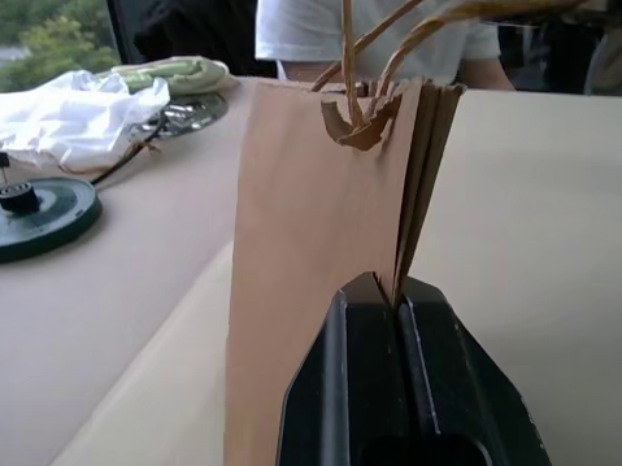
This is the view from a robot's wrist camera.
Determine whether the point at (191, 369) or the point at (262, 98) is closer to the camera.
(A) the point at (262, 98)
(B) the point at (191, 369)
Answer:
(A) the point at (262, 98)
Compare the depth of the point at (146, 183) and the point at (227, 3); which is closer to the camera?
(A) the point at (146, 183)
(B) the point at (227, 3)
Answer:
(A) the point at (146, 183)
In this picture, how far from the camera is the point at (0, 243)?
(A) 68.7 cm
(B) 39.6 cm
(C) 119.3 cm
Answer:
(B) 39.6 cm
